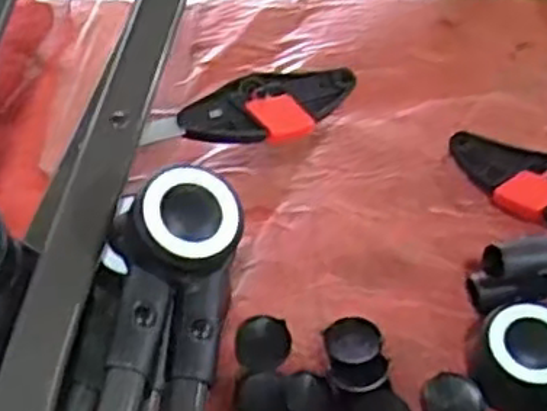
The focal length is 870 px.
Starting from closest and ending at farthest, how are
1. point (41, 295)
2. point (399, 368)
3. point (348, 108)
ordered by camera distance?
point (41, 295), point (399, 368), point (348, 108)

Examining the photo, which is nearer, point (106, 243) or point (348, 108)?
point (106, 243)

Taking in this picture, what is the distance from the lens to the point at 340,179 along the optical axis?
61.6 centimetres

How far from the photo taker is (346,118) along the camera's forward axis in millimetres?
646

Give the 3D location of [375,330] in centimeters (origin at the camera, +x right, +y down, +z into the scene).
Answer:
(6.2, 7.7, 54.3)

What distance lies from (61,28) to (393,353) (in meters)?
0.377

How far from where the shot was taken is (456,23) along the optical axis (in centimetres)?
70.4

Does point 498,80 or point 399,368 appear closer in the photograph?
point 399,368

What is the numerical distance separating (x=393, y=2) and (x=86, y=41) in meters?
0.253

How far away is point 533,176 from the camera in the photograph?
0.582m

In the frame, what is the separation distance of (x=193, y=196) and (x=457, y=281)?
22.7cm

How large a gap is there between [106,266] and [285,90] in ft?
0.574

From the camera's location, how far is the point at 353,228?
59.3 cm

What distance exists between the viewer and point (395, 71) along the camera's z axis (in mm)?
671

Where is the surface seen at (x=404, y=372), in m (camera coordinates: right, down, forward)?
(0.079, 0.101, 0.534)

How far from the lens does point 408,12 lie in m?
0.710

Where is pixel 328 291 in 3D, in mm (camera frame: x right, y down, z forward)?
(36, 56, 568)

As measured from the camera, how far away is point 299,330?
552mm

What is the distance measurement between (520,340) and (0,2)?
381mm

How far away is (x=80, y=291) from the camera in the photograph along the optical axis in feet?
1.400

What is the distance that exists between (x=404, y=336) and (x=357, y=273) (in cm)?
5.3

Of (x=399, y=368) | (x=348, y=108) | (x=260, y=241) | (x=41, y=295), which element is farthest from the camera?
(x=348, y=108)
